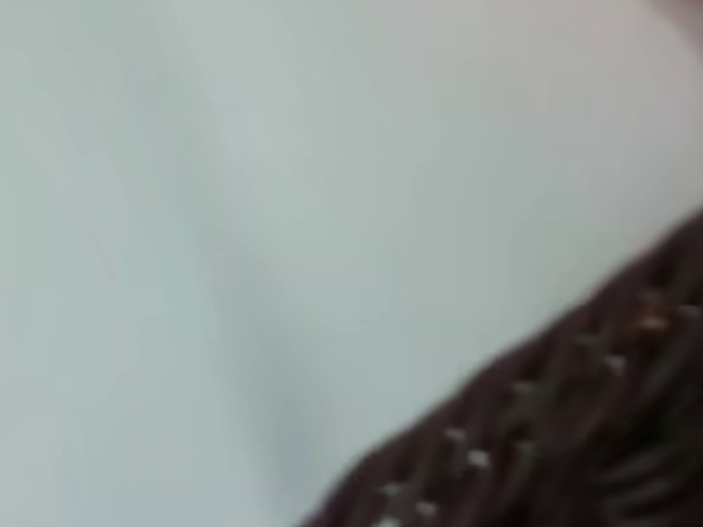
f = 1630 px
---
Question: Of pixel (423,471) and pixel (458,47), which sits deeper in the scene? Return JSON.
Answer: {"value": "pixel (458,47)"}

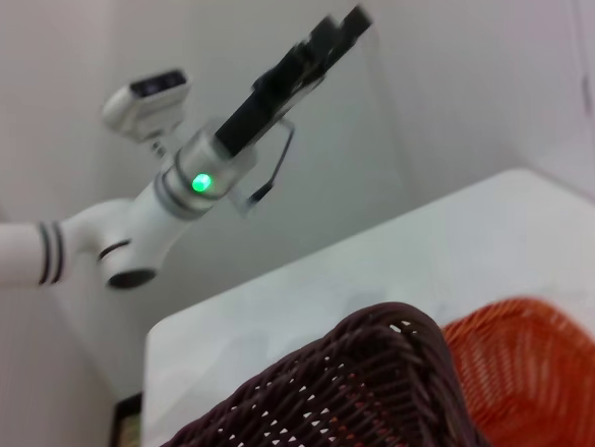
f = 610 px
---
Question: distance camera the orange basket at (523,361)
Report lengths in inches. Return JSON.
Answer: {"value_in": 20.0}

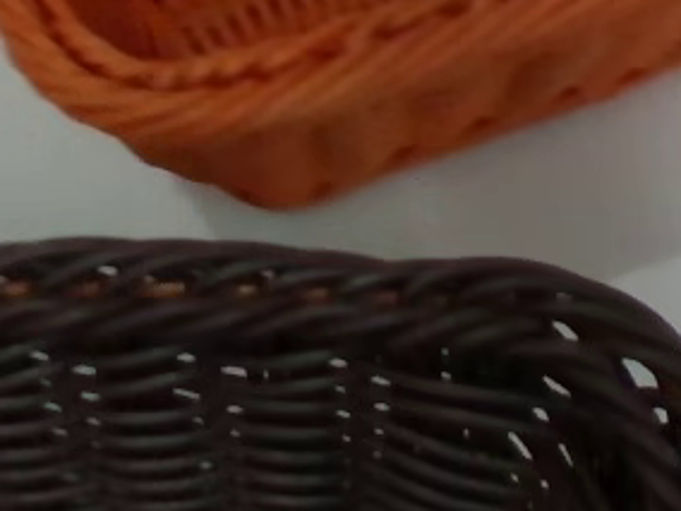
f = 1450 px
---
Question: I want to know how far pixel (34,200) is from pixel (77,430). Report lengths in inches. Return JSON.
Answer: {"value_in": 4.6}

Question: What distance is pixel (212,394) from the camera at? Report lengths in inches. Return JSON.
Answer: {"value_in": 9.5}

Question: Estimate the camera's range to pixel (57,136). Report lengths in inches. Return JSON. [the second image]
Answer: {"value_in": 56.3}

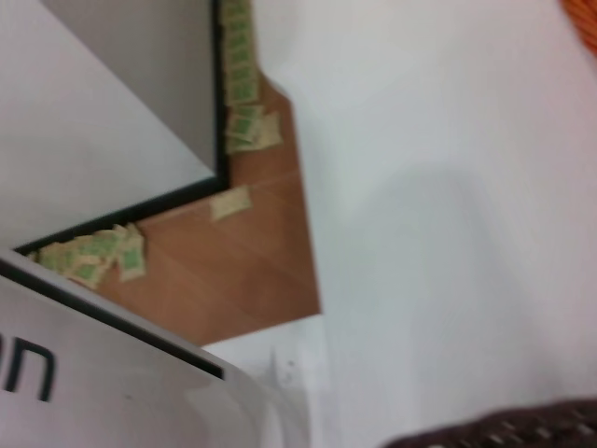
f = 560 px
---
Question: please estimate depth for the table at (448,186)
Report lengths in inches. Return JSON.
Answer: {"value_in": 13.3}

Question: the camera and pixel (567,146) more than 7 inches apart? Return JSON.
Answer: {"value": true}

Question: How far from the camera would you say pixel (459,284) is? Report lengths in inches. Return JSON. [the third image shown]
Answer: {"value_in": 9.2}

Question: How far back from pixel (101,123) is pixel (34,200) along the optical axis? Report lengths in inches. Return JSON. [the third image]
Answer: {"value_in": 3.9}

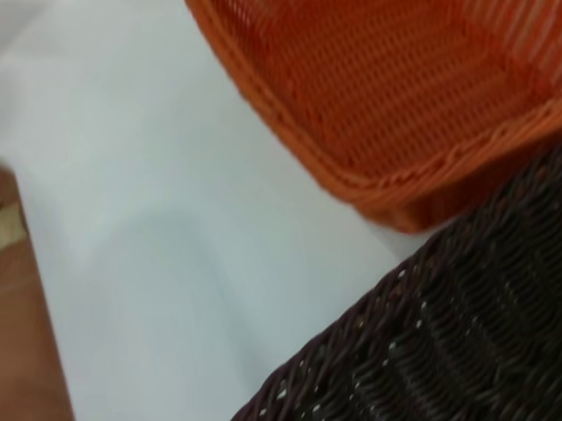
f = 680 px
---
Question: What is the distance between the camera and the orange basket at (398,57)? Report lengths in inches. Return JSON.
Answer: {"value_in": 18.6}

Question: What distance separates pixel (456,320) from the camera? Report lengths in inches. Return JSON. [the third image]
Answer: {"value_in": 9.2}

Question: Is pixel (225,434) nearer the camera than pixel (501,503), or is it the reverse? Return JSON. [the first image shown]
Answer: {"value": "pixel (501,503)"}

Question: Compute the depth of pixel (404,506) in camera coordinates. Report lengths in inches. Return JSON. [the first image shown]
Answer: {"value_in": 8.6}

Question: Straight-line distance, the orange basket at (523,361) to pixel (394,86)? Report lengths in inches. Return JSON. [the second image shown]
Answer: {"value_in": 34.8}

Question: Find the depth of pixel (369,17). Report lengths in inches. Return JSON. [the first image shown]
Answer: {"value_in": 13.6}

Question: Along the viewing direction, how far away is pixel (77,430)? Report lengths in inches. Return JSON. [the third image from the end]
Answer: {"value_in": 9.7}

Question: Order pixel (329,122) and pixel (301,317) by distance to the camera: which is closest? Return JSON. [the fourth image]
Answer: {"value": "pixel (329,122)"}

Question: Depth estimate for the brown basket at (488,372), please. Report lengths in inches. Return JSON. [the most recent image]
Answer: {"value_in": 12.8}

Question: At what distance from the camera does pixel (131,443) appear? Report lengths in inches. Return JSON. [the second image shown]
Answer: {"value_in": 71.7}

